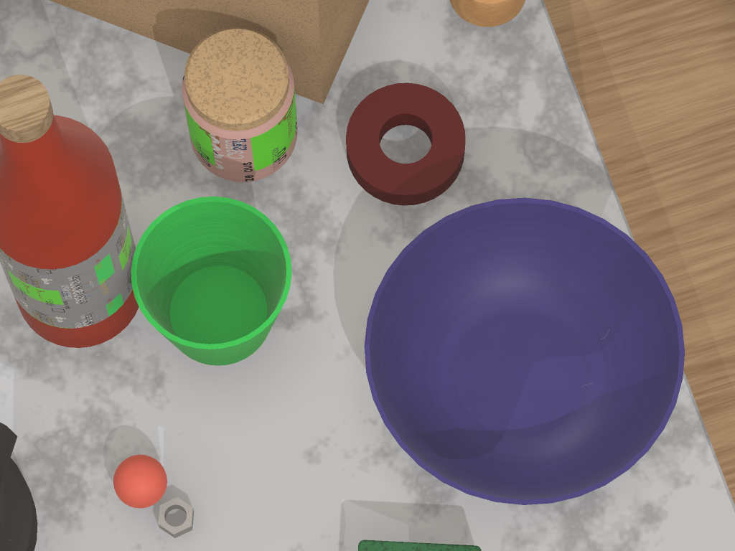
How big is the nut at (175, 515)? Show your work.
Real size: about 2.3 cm
Edges: (174, 536), (177, 497)
Apparent size = sqrt((177 - 174)^2 + (536 - 497)^2) = 39 px
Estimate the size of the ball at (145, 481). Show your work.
Real size: about 3.0 cm
Edges: (113, 481), (166, 481)
Apparent size = 166 - 113 = 53 px
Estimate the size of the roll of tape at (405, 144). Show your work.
Real size: about 7.4 cm
Edges: (405, 83), (405, 204)
Apparent size = 204 - 83 = 121 px
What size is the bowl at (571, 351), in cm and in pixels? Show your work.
Real size: about 18.2 cm
Edges: (364, 351), (684, 351)
Apparent size = 684 - 364 = 320 px
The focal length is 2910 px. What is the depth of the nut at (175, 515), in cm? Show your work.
Depth = focal length * real size / apparent size = 2910 * 2.3 / 39 = 171.6 cm
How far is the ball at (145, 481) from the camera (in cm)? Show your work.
Depth = focal length * real size / apparent size = 2910 * 3.0 / 53 = 164.7 cm
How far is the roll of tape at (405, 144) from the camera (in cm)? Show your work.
Depth = focal length * real size / apparent size = 2910 * 7.4 / 121 = 178.0 cm
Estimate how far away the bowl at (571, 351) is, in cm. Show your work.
Depth = focal length * real size / apparent size = 2910 * 18.2 / 320 = 165.5 cm
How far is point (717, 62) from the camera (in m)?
2.650
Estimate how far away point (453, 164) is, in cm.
173.2
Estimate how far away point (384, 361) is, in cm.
167.4
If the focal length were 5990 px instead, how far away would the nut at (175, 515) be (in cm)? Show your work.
Depth = focal length * real size / apparent size = 5990 * 2.3 / 39 = 353.3 cm
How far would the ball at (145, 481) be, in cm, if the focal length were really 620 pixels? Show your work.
Depth = focal length * real size / apparent size = 620 * 3.0 / 53 = 35.1 cm
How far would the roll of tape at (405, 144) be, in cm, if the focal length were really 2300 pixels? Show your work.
Depth = focal length * real size / apparent size = 2300 * 7.4 / 121 = 140.7 cm
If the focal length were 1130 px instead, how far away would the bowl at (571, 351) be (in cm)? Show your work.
Depth = focal length * real size / apparent size = 1130 * 18.2 / 320 = 64.3 cm
